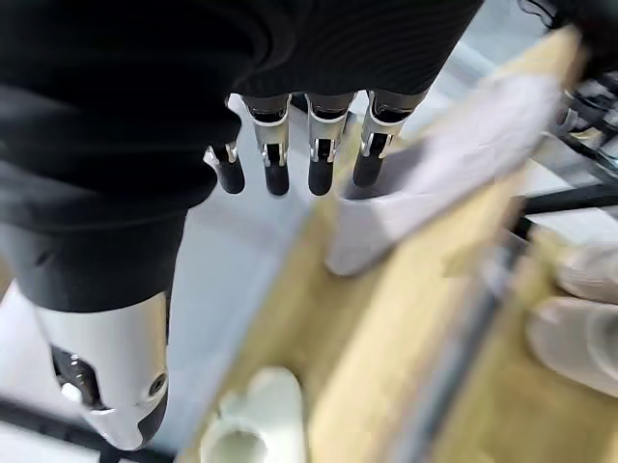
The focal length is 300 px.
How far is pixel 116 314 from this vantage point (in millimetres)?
64

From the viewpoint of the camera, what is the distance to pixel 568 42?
16.8cm

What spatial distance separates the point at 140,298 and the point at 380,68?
7.8cm

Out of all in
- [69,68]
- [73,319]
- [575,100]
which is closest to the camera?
[69,68]

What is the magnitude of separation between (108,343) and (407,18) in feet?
0.303

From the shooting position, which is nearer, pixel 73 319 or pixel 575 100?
pixel 73 319

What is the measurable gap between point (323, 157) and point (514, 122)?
0.297 feet

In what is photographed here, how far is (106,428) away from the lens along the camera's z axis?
0.083m

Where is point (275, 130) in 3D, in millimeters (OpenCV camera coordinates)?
(-9, -54, 143)

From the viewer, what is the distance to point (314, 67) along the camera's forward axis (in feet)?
0.233

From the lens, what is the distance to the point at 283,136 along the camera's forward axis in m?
0.150

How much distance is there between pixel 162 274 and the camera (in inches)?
2.65

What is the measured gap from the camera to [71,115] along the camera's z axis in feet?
0.143

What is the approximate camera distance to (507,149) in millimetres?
146

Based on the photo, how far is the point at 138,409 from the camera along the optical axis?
83mm

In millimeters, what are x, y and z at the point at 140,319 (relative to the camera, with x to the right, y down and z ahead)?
(-35, 17, 69)

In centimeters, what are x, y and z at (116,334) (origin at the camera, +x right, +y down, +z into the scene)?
(-3.9, 1.9, 6.7)

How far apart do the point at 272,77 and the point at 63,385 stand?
0.089 m

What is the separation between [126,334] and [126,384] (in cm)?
1.7

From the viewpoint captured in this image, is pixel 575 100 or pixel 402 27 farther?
pixel 575 100

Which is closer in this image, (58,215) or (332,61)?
(58,215)

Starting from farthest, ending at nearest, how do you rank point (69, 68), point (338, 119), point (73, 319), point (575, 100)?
1. point (575, 100)
2. point (338, 119)
3. point (73, 319)
4. point (69, 68)
